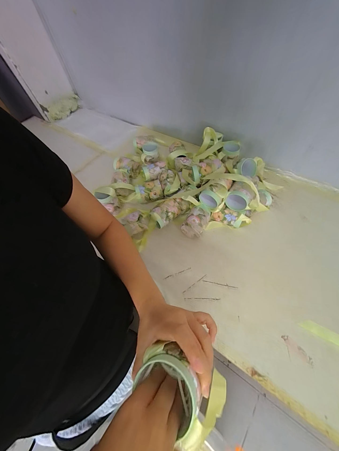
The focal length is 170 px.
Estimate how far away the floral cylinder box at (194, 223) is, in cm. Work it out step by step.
Endpoints: (206, 208), (186, 236)
Actual size ≈ 11.5 cm
Size in the image = √((206 − 186)² + (236 − 208)²) = 34 px
Distance from the camera = focal length × actual size / size in the image = 170 × 11.5 / 34 = 57.5 cm
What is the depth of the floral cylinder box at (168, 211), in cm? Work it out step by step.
Endpoints: (156, 224), (190, 202)
Actual size ≈ 14.4 cm
Size in the image = √((190 − 156)² + (224 − 202)²) = 40 px
Distance from the camera = focal length × actual size / size in the image = 170 × 14.4 / 40 = 61.2 cm
